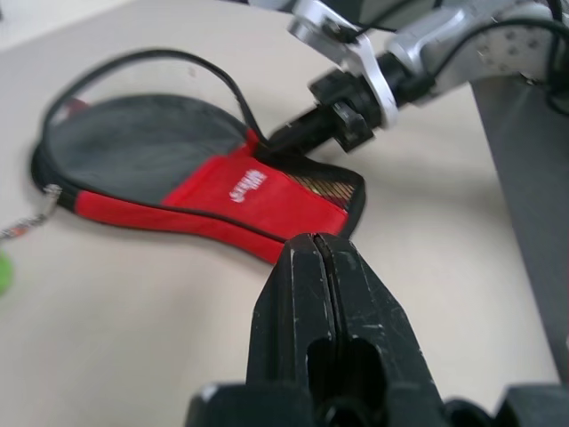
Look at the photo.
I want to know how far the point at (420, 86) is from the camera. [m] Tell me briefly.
Looks like 0.269 meters.
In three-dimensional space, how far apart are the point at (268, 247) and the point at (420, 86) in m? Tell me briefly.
0.171 meters
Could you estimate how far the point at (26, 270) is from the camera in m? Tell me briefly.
About 0.220 meters from the camera.
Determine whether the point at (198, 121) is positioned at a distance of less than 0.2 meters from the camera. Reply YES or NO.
NO
